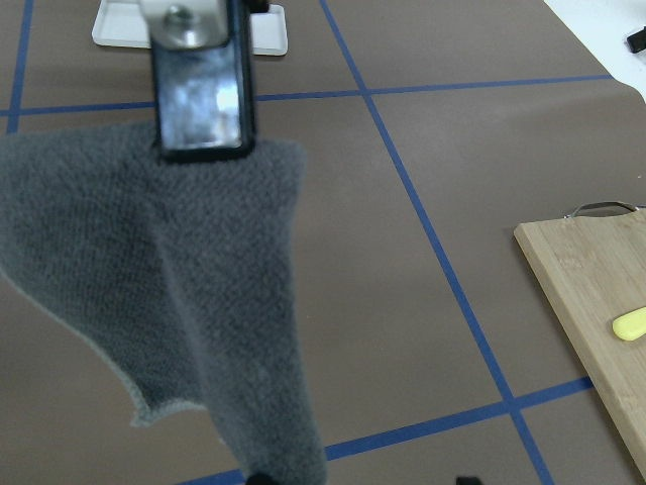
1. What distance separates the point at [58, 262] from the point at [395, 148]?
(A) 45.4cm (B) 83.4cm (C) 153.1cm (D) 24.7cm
A
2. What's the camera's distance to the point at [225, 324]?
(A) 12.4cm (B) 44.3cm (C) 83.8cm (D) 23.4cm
A
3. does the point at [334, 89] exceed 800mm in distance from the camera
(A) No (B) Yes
A
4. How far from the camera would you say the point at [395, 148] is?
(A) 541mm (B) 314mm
A
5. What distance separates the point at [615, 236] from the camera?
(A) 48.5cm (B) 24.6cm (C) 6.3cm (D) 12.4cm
A
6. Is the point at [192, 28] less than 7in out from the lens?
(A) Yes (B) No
A
